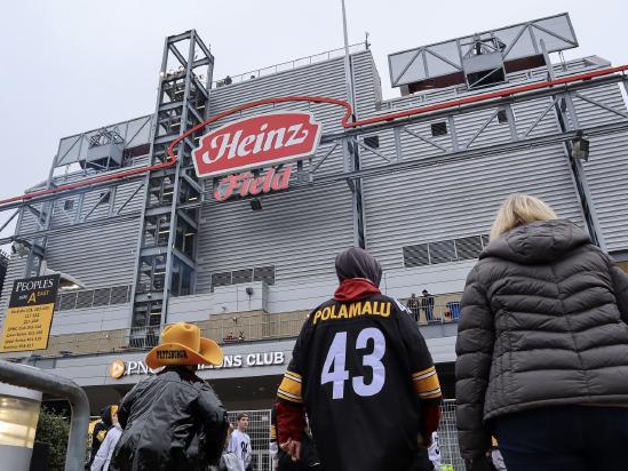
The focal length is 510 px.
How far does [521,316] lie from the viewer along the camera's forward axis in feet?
7.47

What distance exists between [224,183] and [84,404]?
21549 millimetres

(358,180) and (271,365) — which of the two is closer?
(271,365)

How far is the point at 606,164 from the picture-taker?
2102 cm

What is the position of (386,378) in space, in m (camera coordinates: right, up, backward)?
(0.41, -0.82, -2.93)

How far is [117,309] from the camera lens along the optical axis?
24.3 m

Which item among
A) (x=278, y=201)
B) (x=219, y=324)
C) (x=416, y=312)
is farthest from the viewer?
(x=278, y=201)

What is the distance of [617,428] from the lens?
75.4 inches

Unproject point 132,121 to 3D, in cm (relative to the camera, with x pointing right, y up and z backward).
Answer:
(-1152, 721, -3223)

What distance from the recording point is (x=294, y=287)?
21.7 metres

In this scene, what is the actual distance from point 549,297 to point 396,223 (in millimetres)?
21130

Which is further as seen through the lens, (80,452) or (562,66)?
(562,66)

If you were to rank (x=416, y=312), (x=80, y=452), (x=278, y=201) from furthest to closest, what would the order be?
(x=278, y=201), (x=416, y=312), (x=80, y=452)

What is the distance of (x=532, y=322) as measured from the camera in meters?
2.23

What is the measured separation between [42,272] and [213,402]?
13570 mm

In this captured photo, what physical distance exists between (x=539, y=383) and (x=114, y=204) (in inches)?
1159

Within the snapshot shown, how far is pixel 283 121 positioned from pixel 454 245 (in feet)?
30.6

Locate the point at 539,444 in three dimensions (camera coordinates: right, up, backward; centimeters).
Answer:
(87, -81, -201)

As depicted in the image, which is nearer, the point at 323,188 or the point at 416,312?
the point at 416,312

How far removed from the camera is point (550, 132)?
2208cm

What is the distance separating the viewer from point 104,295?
1027 inches

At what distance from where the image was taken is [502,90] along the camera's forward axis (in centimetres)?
2306

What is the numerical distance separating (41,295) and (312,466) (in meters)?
11.8
